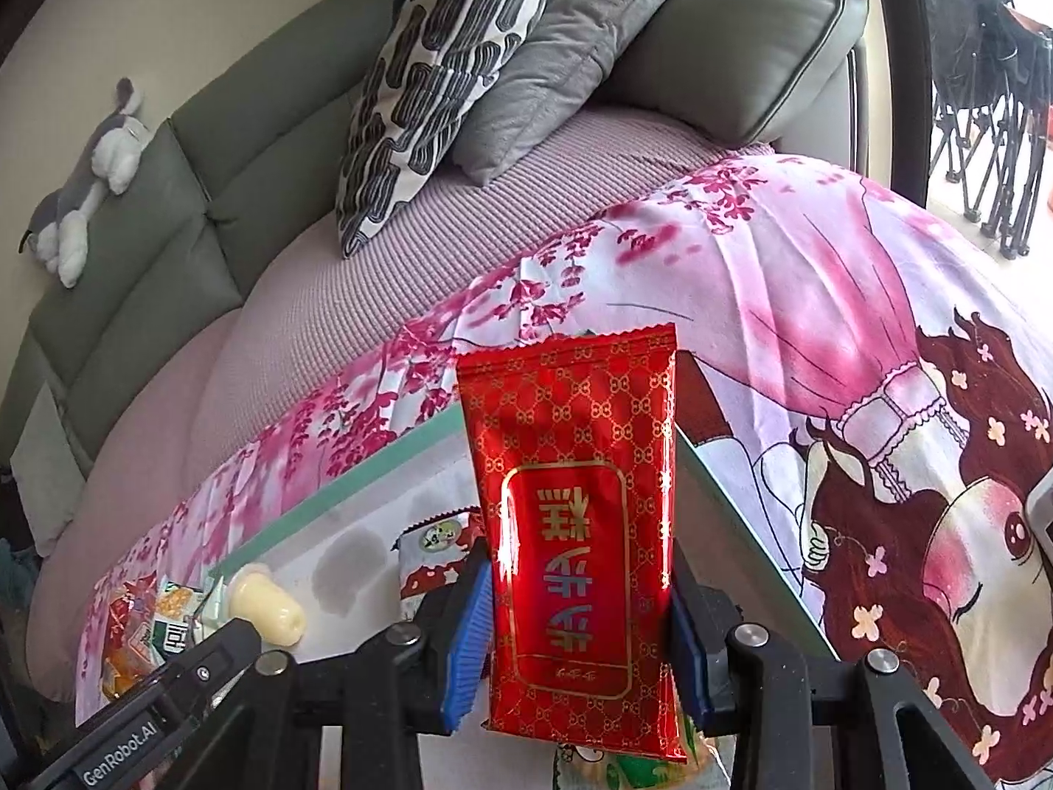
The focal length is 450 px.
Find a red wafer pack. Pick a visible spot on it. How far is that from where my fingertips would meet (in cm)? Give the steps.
Where the fingertips would meet: at (575, 554), depth ≈ 12.9 cm
Red wafer pack: at (568, 420), depth ≈ 10.0 cm
Ahead = object depth - fingertip depth = 10.0 - 12.9 = -2.9 cm
Right of the fingertips ≈ -0.2 cm
Down from the fingertips ≈ -3.8 cm
Distance = √(ahead² + right² + down²) = √((-2.9)² + (-0.2)² + (-3.8)²) = 4.8 cm
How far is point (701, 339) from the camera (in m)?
0.221
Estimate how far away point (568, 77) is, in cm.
37.1
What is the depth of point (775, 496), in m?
0.165
